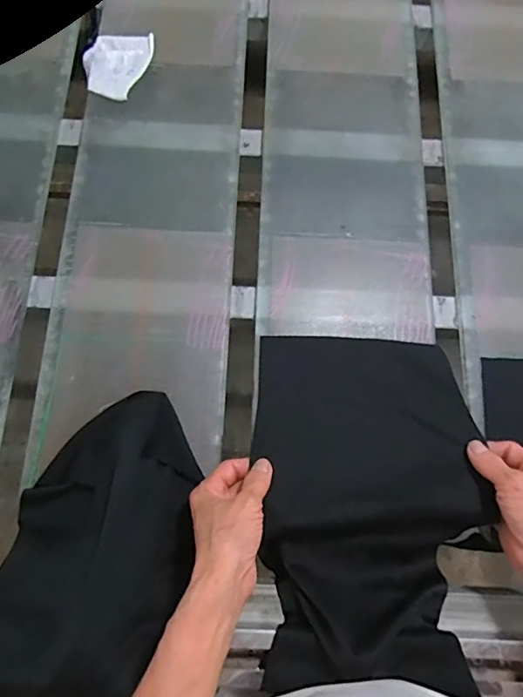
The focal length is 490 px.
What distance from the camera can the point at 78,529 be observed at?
444 millimetres

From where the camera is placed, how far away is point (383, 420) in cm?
48.7

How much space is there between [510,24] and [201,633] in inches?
31.22

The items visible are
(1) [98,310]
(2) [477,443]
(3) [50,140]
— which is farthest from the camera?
(3) [50,140]

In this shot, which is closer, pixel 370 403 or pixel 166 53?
pixel 370 403

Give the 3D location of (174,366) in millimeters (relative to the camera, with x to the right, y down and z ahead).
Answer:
(-89, 18, 505)

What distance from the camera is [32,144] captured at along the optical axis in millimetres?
574

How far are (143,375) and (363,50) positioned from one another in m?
0.50

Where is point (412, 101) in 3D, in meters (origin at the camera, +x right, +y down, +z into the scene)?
(0.190, -0.310, 0.617)

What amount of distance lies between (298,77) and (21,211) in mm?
373

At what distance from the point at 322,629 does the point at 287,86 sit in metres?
0.60

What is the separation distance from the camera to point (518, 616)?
0.45m

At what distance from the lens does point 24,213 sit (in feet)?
1.81

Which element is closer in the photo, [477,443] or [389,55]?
[477,443]

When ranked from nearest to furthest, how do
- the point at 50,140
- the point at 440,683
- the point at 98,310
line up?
the point at 440,683 < the point at 98,310 < the point at 50,140

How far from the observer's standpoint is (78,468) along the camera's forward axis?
470mm

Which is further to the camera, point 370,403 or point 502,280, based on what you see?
point 502,280

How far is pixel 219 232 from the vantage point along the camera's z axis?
0.55m

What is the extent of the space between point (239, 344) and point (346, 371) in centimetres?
12.6

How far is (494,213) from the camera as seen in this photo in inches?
22.34

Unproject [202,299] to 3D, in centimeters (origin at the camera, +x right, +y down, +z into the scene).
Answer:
(-6.3, -5.3, 53.0)

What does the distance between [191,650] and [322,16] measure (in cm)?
72.2

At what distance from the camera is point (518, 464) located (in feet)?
1.47
